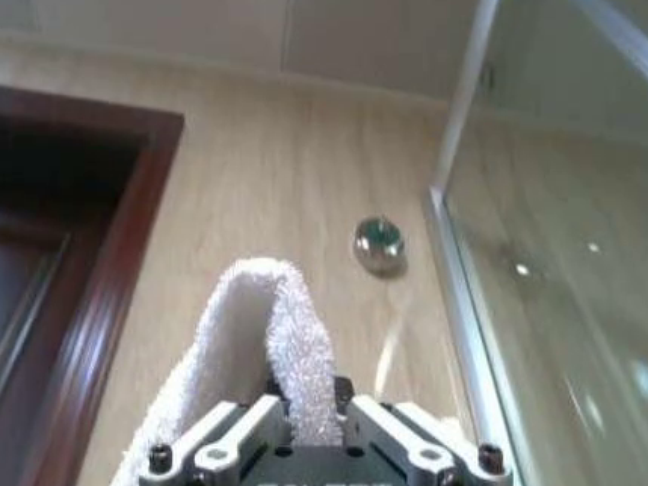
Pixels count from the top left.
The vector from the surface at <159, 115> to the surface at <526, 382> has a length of seven hundred eighty-four millimetres.
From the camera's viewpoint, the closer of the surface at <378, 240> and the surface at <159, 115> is the surface at <378, 240>.
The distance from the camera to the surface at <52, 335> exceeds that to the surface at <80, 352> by one hundred forty-nine millimetres.
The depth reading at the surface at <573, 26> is six hundred twenty-nine millimetres.
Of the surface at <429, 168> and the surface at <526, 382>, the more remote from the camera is the surface at <429, 168>.
